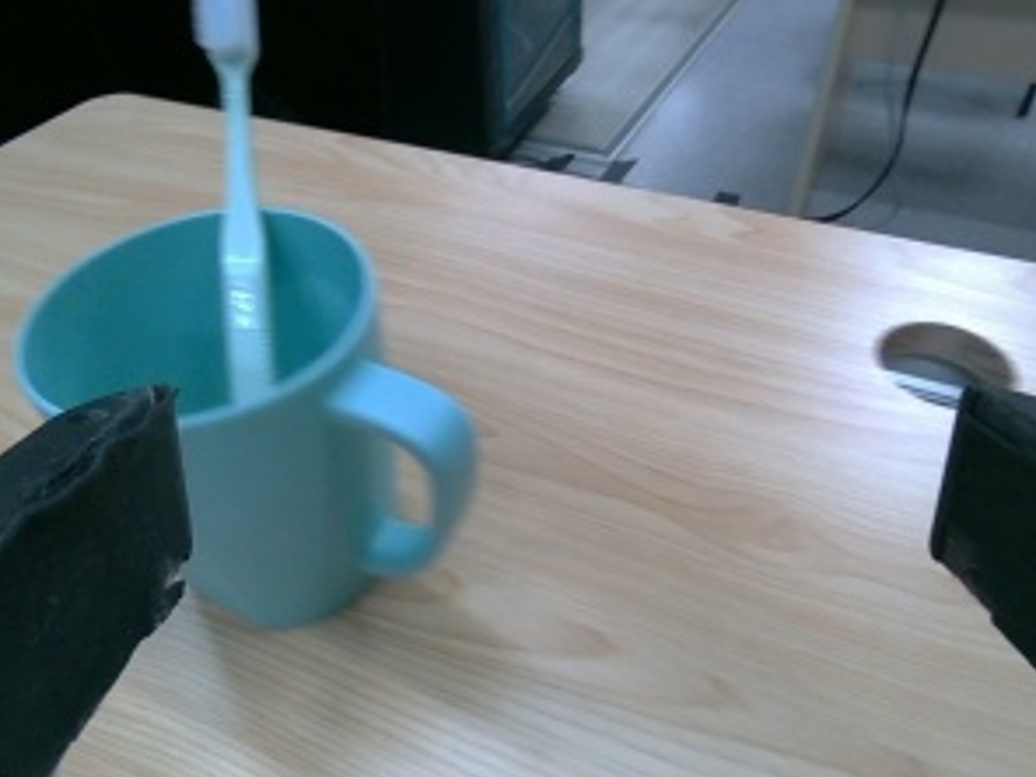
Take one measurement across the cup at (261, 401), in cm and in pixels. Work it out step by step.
Actual size ≈ 12.3 cm
Edges: (123, 241), (410, 572)
Size in the image = √((410 − 123)² + (572 − 241)²) = 438 px
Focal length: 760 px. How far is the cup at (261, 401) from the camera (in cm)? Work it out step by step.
Depth = focal length × actual size ÷ size in the image = 760 × 12.3 ÷ 438 = 21.3 cm
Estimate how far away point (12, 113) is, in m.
1.11
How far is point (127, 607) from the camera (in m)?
0.07
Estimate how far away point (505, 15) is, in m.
1.52
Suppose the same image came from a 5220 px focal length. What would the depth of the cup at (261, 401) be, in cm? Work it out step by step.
Depth = focal length × actual size ÷ size in the image = 5220 × 12.3 ÷ 438 = 146.6 cm
